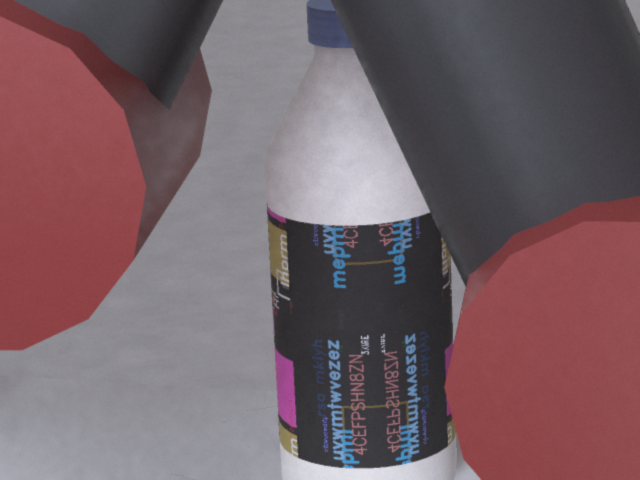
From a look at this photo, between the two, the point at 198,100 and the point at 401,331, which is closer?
the point at 198,100

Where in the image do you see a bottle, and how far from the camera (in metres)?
(354, 284), 0.827 metres

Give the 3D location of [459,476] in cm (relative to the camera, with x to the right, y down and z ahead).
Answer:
(5.1, 8.7, 87.5)

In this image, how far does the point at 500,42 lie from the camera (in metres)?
0.656

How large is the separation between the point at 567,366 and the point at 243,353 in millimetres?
2351

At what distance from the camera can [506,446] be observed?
26.55 inches

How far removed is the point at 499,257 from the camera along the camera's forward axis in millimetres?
670

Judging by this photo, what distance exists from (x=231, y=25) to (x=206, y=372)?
198.6 cm

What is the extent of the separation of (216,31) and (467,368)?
13.646ft

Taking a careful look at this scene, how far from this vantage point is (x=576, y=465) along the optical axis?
0.673m

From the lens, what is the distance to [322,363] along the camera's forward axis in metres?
0.840

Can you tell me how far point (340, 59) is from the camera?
82.3 centimetres

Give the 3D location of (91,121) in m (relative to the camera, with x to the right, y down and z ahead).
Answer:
(-0.063, -0.033, 0.658)

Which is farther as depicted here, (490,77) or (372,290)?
(372,290)

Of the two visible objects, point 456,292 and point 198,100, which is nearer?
point 198,100

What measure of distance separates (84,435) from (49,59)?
303 millimetres

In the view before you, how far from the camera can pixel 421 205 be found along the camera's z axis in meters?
0.827

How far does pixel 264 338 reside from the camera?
305.7cm
